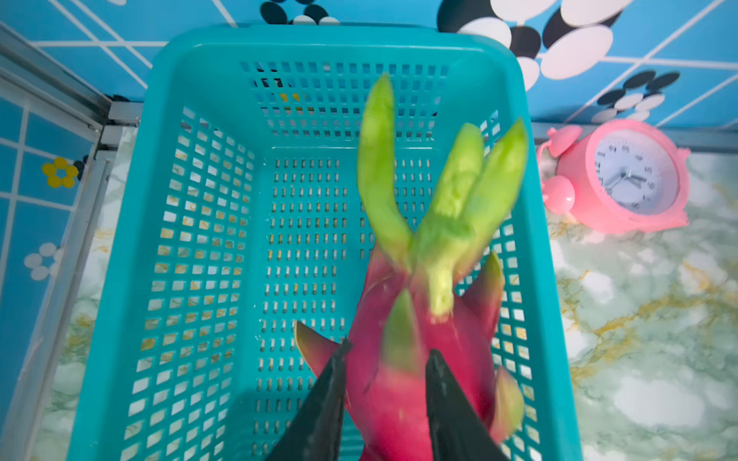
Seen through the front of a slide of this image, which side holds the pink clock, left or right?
Right.
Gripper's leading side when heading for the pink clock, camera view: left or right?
Right.
